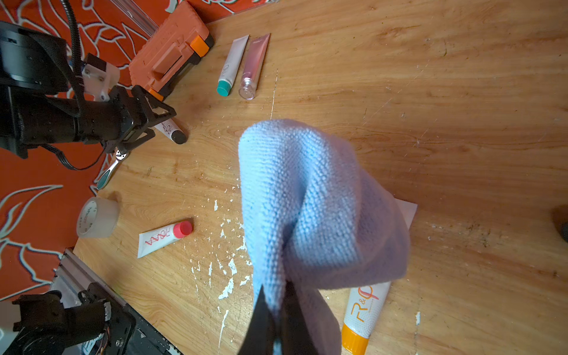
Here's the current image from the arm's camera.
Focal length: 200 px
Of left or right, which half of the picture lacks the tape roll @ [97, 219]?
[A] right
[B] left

A

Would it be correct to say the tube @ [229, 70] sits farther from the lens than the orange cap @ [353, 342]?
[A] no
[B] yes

B

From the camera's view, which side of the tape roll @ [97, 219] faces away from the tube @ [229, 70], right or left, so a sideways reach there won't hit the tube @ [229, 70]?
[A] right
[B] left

B

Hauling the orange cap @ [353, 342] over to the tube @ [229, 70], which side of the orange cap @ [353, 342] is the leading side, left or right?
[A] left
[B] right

A

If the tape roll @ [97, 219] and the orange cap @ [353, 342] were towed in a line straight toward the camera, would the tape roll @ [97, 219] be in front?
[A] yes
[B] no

B

